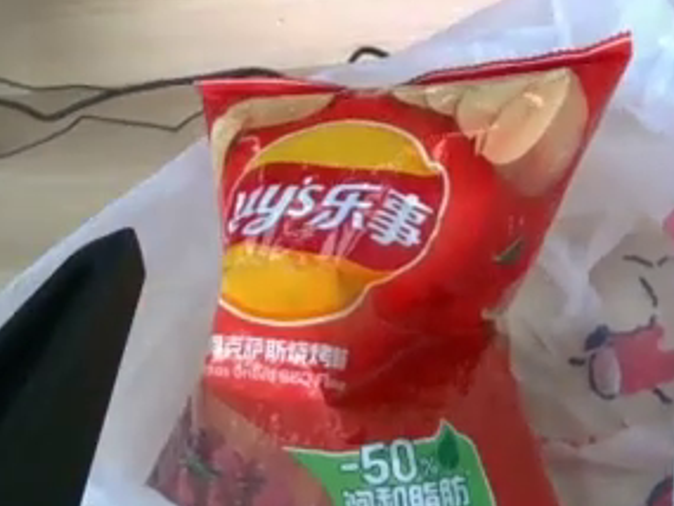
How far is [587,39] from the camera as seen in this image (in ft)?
1.08

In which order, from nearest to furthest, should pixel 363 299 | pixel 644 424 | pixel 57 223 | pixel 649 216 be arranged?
pixel 363 299 < pixel 644 424 < pixel 649 216 < pixel 57 223

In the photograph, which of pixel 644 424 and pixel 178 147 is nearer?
pixel 644 424

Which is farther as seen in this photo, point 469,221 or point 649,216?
point 649,216

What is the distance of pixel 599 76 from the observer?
242mm

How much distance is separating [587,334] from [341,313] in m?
0.15

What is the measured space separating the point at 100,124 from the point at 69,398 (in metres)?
0.65

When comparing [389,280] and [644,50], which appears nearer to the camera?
[389,280]

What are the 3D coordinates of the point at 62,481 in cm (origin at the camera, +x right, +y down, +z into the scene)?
(-3.2, 2.7, 9.2)

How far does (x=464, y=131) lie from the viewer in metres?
0.23

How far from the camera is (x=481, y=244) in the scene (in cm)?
22.7

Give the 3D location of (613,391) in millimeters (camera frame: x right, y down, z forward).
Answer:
(107, 54, 291)

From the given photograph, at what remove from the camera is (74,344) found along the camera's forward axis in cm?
9.5

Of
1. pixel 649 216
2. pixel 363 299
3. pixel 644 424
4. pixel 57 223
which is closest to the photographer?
pixel 363 299

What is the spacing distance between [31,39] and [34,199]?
24.8cm

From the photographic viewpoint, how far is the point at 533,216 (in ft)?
0.79

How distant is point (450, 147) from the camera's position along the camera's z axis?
0.23 metres

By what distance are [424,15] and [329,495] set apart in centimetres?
45.3

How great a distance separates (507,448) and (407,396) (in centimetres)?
3.6

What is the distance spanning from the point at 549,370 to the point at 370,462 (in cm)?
12.1

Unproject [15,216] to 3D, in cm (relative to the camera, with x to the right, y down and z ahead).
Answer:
(-24.2, -2.7, 60.7)

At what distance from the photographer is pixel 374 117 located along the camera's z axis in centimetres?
23.9

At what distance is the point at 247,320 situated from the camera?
0.696 feet
